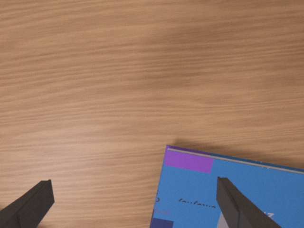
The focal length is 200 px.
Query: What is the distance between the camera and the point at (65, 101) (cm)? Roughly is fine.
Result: ~15 centimeters
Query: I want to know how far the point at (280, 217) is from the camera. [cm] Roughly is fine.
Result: ~15 centimeters
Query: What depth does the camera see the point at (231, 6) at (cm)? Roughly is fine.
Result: ~13 centimeters
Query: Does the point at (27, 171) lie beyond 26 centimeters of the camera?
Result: no
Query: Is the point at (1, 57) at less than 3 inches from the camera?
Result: no
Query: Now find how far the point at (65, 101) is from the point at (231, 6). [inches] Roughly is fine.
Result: ~5 inches
